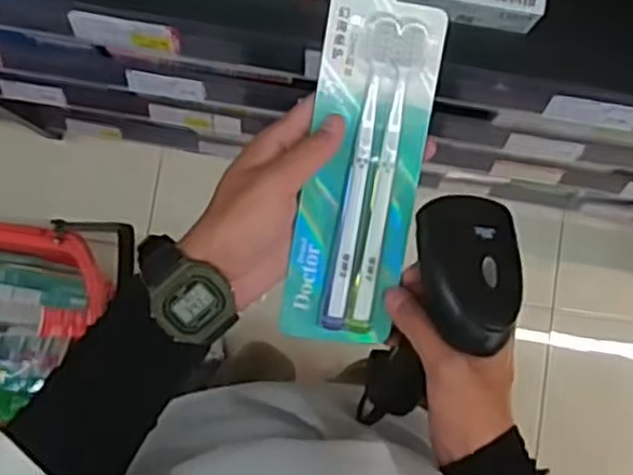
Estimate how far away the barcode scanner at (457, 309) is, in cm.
50.3
